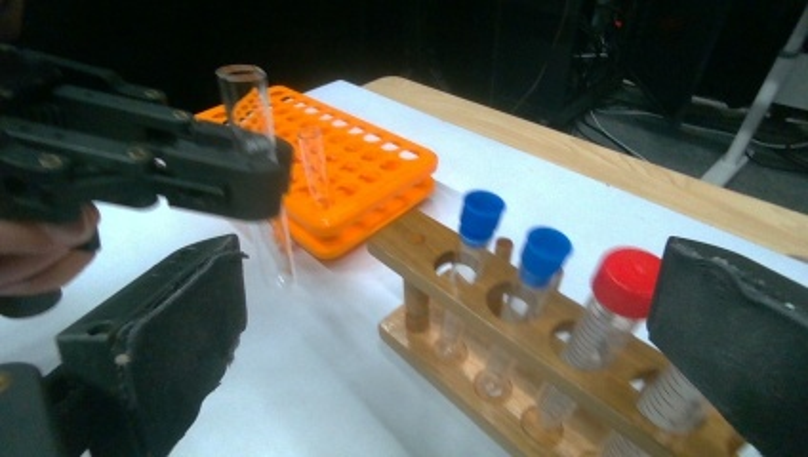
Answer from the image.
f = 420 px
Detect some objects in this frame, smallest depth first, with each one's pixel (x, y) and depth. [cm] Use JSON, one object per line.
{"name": "blue-capped tube", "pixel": [545, 250], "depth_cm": 14.3}
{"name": "blue-capped tube", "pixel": [481, 216], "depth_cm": 15.4}
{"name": "wooden test tube rack", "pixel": [416, 244], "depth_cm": 20.1}

